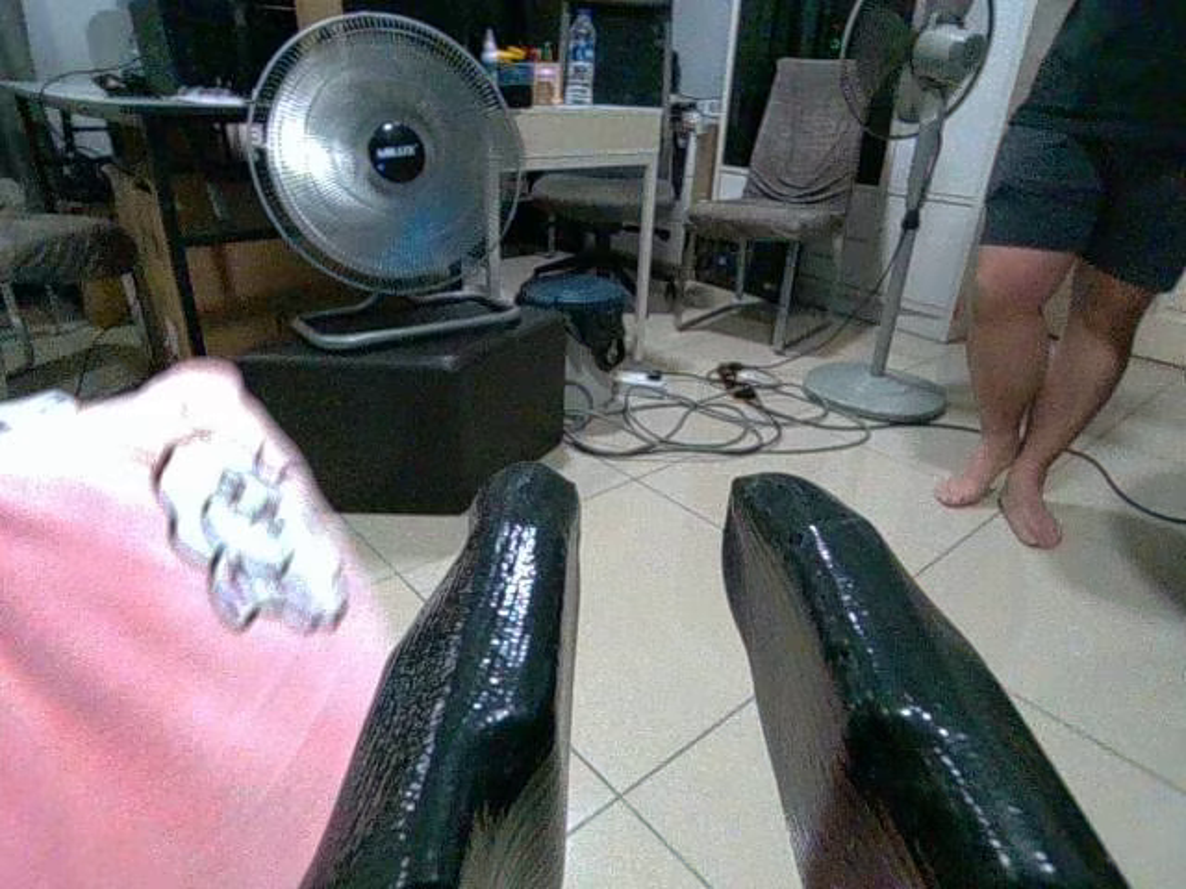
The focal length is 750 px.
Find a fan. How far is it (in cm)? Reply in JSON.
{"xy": [386, 176], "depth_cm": 116.4}
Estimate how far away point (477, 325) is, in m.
1.279
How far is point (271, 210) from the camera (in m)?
1.132
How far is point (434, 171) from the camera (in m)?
1.209
